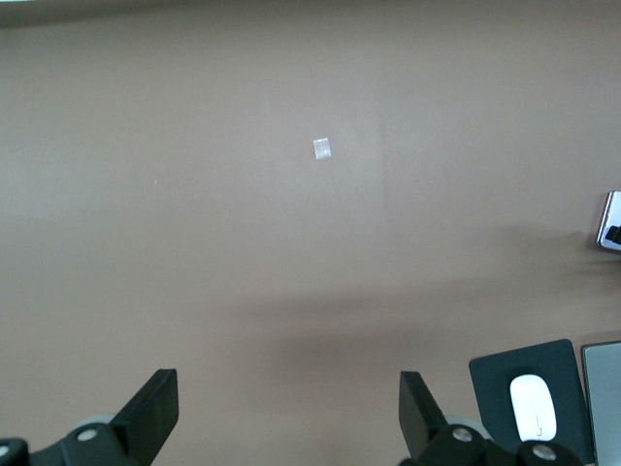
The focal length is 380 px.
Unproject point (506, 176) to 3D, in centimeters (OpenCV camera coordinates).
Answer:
(29.6, -9.4, 57.3)

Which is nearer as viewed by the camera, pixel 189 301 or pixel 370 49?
pixel 370 49

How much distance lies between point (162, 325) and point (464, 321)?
0.50m

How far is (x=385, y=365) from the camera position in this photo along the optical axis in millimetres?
609

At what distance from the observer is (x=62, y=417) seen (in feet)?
2.16

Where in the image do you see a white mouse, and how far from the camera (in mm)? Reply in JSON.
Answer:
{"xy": [532, 408], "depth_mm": 576}

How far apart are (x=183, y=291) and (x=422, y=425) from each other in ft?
1.87

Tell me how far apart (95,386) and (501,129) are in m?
0.79

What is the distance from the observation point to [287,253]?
608mm

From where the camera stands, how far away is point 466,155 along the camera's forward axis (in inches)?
22.67

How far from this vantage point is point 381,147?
1.918 ft

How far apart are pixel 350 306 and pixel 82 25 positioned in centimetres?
62.8

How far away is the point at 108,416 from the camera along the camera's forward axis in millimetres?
653

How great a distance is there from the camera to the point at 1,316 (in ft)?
2.14

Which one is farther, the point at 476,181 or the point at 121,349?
the point at 121,349

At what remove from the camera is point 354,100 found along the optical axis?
1.910 ft

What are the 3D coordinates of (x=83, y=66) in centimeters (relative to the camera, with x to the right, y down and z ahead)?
(-37.6, -28.0, 61.1)
